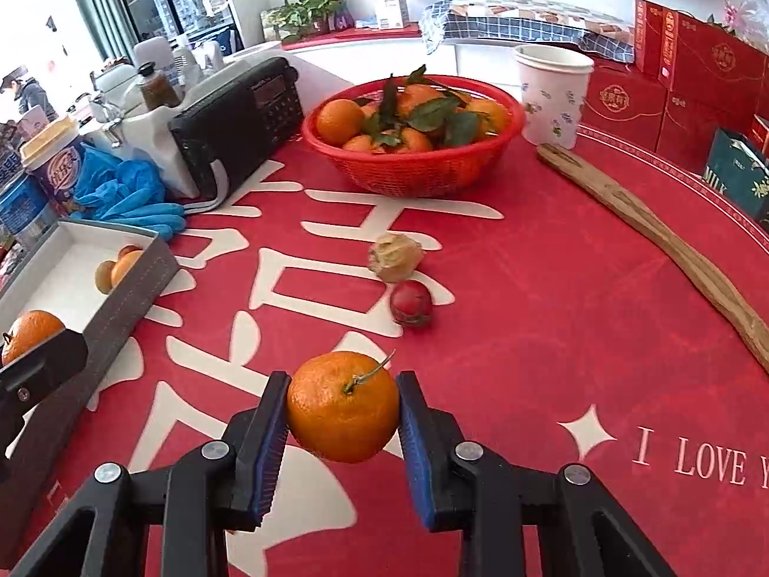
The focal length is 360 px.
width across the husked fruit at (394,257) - 1.1 inches
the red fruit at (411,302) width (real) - 0.8 inches
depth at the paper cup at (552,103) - 9.2 inches
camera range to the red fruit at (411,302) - 6.8 inches
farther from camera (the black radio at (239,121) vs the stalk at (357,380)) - the black radio
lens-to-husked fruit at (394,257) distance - 7.5 inches
